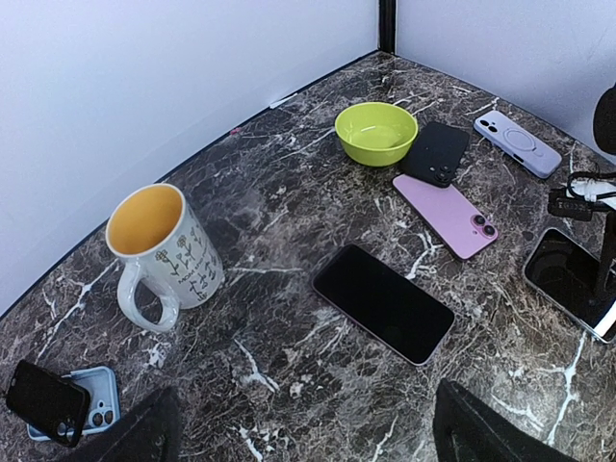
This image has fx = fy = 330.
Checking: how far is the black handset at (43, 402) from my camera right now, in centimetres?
27.4

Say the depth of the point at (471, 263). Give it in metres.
0.341

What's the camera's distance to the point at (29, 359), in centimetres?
33.1

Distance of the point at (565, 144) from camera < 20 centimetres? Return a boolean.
False

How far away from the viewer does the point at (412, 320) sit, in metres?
0.306

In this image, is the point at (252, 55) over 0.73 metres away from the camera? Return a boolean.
False

